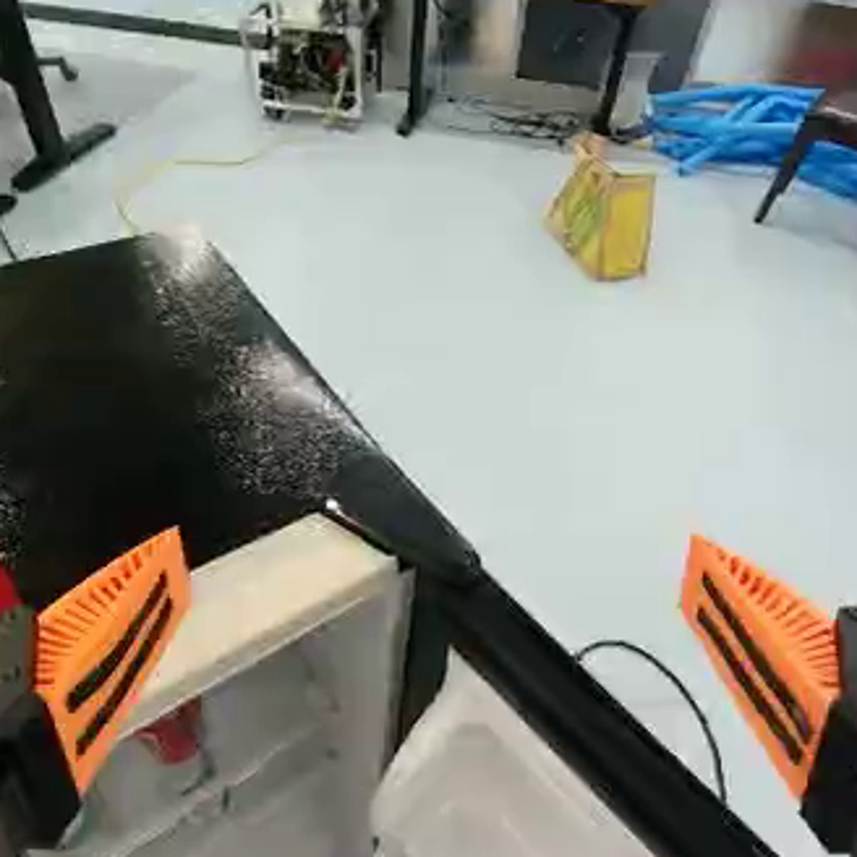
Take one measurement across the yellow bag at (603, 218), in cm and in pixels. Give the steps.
True size ≈ 32.5 cm
Endpoints: (585, 271), (620, 172)
Apparent size = √((620 − 585)² + (271 − 172)²) = 105 px
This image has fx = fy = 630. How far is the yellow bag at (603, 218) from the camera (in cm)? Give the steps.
Depth = focal length × true size / apparent size = 630 × 32.5 / 105 = 195.0 cm
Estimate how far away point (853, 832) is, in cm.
10.9
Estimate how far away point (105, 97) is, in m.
2.858
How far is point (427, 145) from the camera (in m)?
2.816
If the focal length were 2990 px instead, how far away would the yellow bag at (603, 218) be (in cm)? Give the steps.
Depth = focal length × true size / apparent size = 2990 × 32.5 / 105 = 925.5 cm
